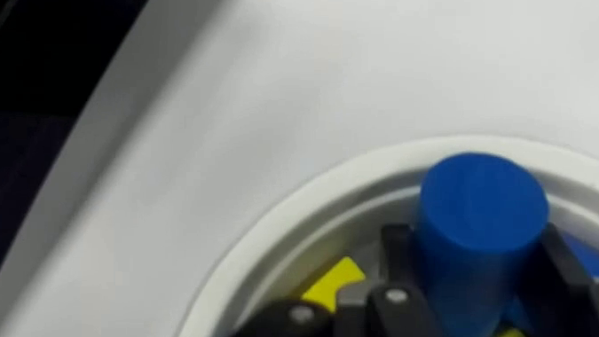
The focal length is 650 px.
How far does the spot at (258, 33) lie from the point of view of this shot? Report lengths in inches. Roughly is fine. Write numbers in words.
Eight inches.

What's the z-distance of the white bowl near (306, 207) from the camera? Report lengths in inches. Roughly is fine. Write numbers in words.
Eight inches.

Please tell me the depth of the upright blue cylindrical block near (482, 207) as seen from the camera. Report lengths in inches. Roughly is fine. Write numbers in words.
Six inches.

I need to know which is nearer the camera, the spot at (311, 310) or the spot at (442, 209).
The spot at (311, 310).

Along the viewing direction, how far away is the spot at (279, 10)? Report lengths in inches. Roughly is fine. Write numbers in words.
Eight inches.

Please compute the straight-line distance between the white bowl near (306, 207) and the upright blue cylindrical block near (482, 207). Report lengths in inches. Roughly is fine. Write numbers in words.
Two inches.

